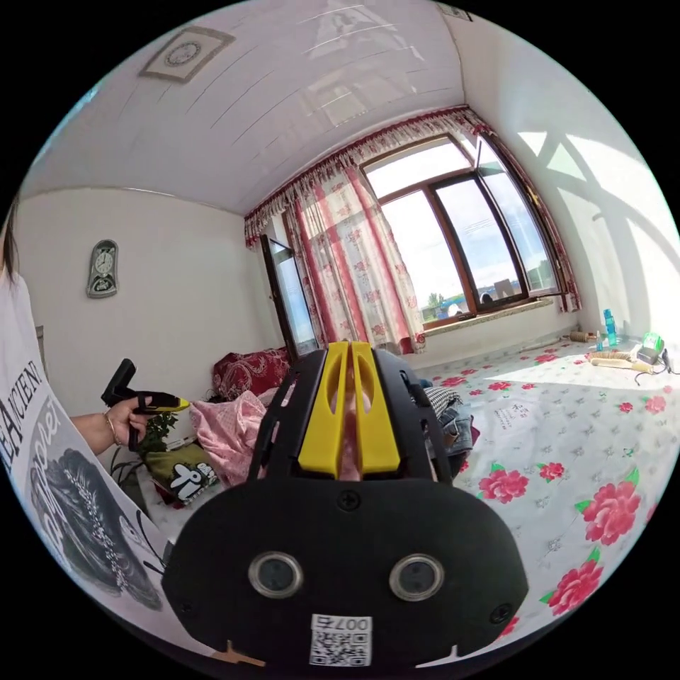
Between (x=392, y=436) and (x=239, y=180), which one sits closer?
(x=392, y=436)

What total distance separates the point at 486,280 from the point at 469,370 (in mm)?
873

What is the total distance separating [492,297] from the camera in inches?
57.79

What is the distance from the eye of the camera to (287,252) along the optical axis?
2129 mm

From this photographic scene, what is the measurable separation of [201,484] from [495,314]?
2124 millimetres

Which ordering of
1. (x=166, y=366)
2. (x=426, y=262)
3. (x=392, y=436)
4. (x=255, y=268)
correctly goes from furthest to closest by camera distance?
(x=255, y=268) > (x=426, y=262) > (x=166, y=366) > (x=392, y=436)

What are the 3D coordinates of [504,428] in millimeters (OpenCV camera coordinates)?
(605, 302, 554)

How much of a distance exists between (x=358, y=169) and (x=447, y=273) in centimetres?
139.3

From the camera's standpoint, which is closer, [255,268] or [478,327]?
[478,327]

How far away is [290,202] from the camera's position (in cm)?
188.1

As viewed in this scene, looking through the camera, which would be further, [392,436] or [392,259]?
[392,259]

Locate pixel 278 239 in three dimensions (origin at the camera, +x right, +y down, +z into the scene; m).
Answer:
(-0.751, -1.266, 2.081)

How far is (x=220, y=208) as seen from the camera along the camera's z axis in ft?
6.160

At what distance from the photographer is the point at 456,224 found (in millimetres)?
1476

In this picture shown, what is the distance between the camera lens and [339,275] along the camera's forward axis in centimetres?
181.6

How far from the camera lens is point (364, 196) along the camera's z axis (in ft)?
5.228

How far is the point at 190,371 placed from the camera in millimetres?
1392

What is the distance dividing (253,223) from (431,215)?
2111 millimetres

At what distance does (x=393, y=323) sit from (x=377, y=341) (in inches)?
8.30

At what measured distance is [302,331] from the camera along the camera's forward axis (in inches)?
80.49

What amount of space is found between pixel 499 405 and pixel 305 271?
196.7 centimetres

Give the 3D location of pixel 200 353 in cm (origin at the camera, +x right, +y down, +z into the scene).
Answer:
(-124.6, 6.3, 150.4)

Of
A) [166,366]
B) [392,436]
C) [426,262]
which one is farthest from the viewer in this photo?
[426,262]
